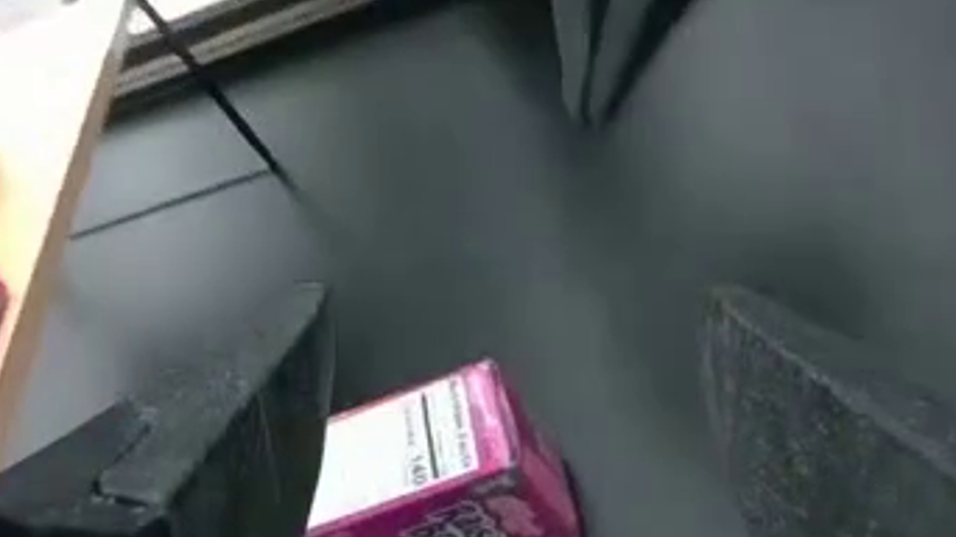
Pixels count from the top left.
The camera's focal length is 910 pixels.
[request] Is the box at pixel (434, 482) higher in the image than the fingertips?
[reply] No.
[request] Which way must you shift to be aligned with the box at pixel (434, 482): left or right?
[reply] Looks like left.
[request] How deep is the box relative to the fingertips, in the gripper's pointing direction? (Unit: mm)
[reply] The box: 144 millimeters.
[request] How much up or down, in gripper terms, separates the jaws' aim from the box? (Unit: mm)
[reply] Just 141 millimeters down.
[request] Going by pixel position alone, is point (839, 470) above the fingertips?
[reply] No.
